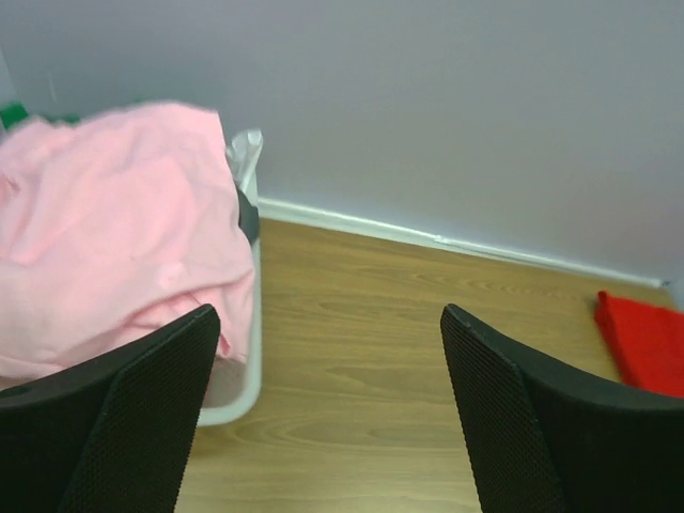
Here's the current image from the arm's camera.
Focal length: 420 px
- To get to the white basket at (233,389) in this view, which way must the pink cloth at (122,237) slide, left or right?
- right
- If the white basket at (233,389) were slid to the pink cloth at (122,237), which way would it move in the image, down or up?
- up
- Does a 28 cm forward stroke of the gripper carry the fingertips past the pink cloth at (122,237)? True or false?
- true
